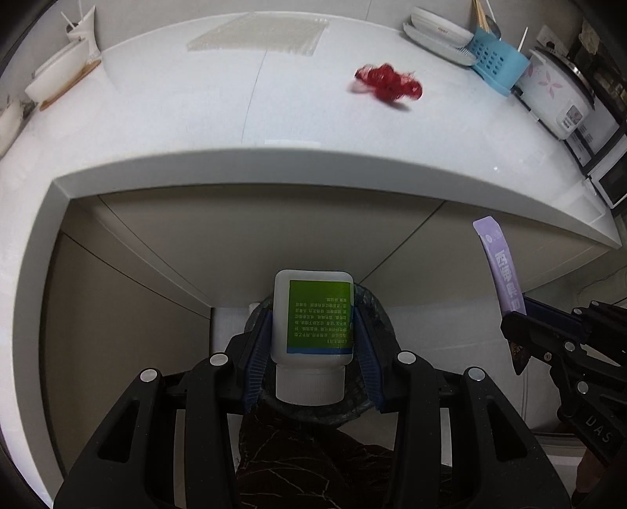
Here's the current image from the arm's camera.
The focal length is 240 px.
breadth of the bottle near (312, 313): 3.7 centimetres.
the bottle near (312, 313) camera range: 11.0 centimetres.
